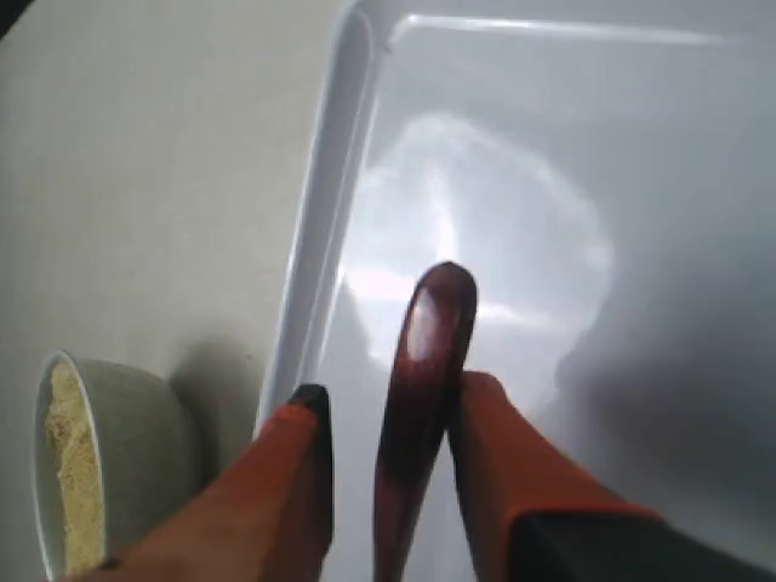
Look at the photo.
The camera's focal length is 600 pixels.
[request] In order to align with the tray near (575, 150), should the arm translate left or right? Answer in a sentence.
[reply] The lateral correction needed for the tray near (575, 150) is to the right.
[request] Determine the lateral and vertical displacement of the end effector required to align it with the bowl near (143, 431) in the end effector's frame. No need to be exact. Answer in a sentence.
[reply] To line the gripper up with the bowl near (143, 431) in its own frame, it should move 103 millimeters left and 81 millimeters down.
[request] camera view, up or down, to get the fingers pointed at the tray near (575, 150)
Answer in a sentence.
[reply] In the wrist camera image, pointing straight at the tray near (575, 150) requires the gripper to move up.
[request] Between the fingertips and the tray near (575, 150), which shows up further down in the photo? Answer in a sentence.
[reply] In the photo, the fingertips appear further down.
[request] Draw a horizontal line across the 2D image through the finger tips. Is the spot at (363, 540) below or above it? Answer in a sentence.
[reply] In the 2D image, the spot at (363, 540) is below the finger tips.
